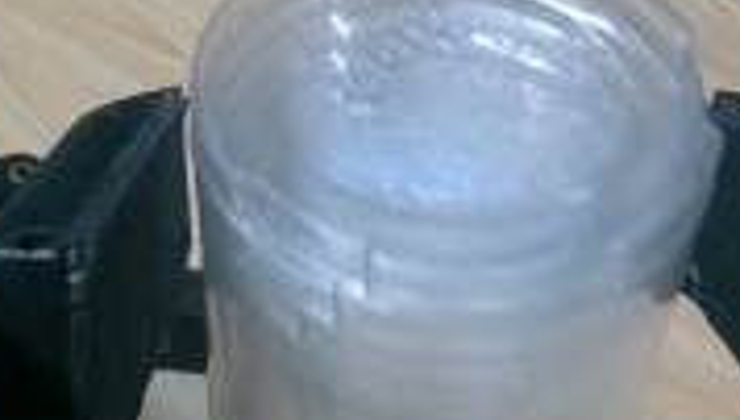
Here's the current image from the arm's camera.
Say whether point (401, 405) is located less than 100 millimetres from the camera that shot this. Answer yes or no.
Yes
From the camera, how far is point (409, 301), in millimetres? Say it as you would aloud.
Seventy-one millimetres
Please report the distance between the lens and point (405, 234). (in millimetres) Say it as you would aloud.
Seventy-one millimetres
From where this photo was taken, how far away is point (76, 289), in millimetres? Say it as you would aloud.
Sixty-nine millimetres
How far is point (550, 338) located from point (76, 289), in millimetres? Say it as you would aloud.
Thirty-eight millimetres
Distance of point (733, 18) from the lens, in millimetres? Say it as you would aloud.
Three hundred ninety-five millimetres
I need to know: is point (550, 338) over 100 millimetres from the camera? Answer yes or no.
No
